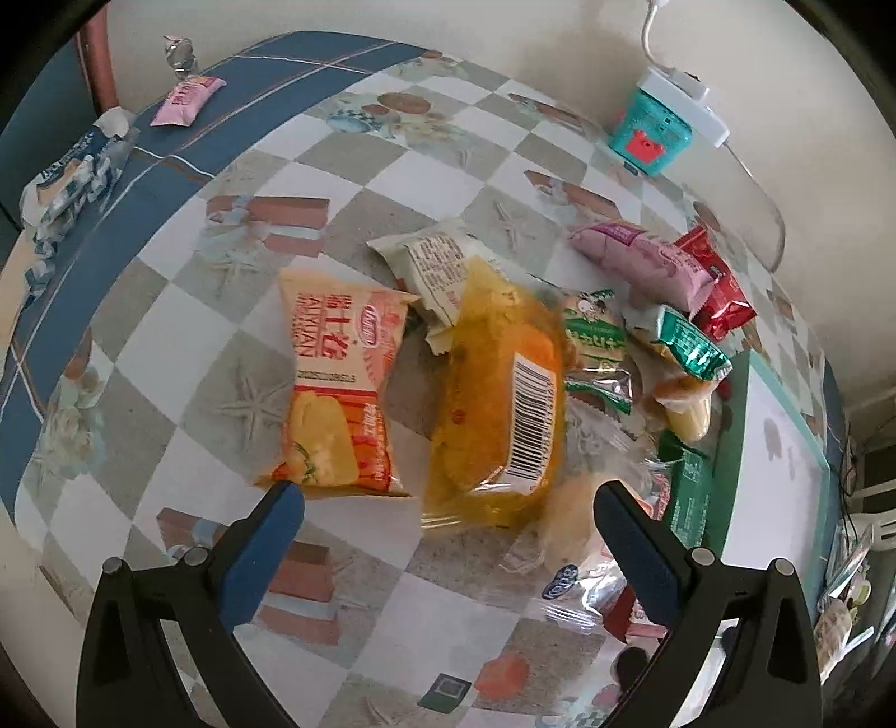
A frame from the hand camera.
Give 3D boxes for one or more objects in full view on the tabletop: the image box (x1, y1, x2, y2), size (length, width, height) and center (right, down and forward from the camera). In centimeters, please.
1. yellow snack package: [422, 258, 566, 528]; [10.0, 4.6, 4.7]; [1.9, 1.6, 13.7] cm

